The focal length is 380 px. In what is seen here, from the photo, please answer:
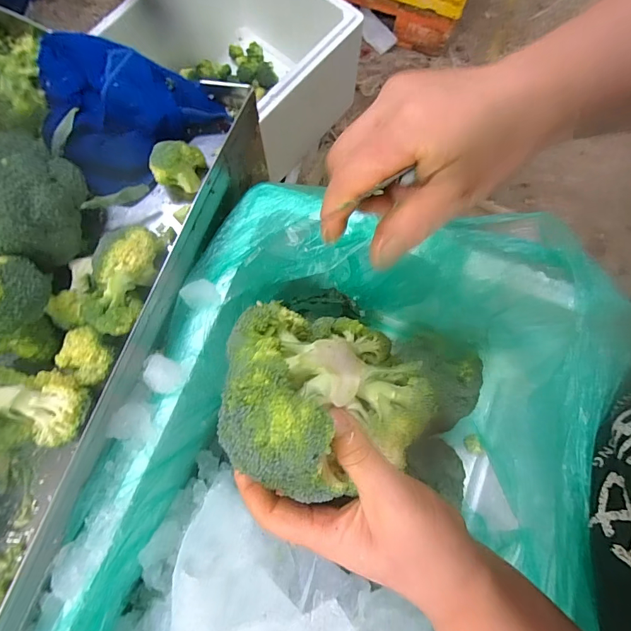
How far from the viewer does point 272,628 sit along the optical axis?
11.32 inches

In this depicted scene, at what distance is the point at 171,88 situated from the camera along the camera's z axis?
1.254 ft

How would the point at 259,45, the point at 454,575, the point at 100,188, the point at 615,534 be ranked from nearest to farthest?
the point at 454,575
the point at 615,534
the point at 100,188
the point at 259,45

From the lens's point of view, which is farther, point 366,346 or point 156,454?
point 156,454

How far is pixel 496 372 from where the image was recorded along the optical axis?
0.539 metres

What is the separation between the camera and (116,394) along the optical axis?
1.043ft

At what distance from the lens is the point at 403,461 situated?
0.223m

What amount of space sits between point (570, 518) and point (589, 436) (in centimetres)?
6.6

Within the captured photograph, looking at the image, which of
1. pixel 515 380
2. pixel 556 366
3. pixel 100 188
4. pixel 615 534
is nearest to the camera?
pixel 615 534

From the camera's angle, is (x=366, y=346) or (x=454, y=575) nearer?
(x=454, y=575)

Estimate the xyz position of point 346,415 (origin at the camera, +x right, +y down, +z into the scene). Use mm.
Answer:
(18, 58, 222)

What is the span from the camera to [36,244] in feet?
1.027

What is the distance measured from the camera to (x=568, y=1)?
173.0cm

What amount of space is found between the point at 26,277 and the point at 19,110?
0.645 ft

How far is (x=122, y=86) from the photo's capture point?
36.0cm

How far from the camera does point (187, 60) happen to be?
1168 millimetres

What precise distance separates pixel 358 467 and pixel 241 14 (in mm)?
1265

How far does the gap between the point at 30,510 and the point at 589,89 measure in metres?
0.478

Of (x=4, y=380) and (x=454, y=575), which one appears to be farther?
(x=4, y=380)

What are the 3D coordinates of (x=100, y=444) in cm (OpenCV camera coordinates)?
(-17.6, 10.6, 31.2)

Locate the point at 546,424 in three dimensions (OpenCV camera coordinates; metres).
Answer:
(0.255, 0.120, 0.421)

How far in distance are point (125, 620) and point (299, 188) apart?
0.490 meters

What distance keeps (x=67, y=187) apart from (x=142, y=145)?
81 mm
